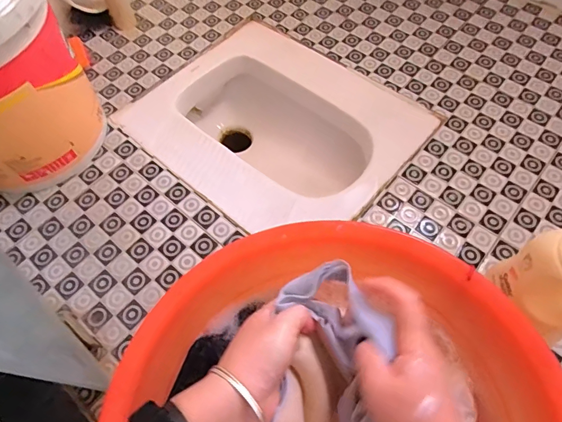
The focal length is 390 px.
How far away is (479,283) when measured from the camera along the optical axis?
444 mm

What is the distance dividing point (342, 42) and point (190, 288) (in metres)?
0.637

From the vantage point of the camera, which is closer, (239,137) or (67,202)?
(67,202)

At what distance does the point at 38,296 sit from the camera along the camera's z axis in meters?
0.600

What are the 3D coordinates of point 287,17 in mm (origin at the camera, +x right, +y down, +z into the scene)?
(15, -437, 878)

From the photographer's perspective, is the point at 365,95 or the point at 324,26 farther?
the point at 324,26

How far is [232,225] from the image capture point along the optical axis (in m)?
0.658

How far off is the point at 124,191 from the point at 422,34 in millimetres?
687

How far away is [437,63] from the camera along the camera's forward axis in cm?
79.3

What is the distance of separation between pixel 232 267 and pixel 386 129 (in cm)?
41.7

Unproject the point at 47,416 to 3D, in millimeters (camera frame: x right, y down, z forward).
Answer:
(-307, 270, 512)

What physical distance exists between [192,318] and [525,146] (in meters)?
0.636

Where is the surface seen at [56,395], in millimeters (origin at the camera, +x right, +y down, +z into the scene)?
(-301, 247, 522)

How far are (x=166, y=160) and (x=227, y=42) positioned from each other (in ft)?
1.034

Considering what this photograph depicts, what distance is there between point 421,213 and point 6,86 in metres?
0.634

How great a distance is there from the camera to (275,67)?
0.843m

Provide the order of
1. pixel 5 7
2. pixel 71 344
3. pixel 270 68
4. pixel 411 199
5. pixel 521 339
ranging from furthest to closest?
pixel 270 68 > pixel 411 199 > pixel 71 344 > pixel 5 7 > pixel 521 339

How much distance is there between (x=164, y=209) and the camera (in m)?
0.671

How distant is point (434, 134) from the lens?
28.09 inches

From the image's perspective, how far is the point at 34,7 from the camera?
492 mm

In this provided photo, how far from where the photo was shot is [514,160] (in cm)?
68.1

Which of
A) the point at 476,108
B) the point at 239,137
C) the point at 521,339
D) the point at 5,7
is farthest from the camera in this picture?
the point at 239,137

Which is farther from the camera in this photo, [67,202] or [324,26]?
[324,26]
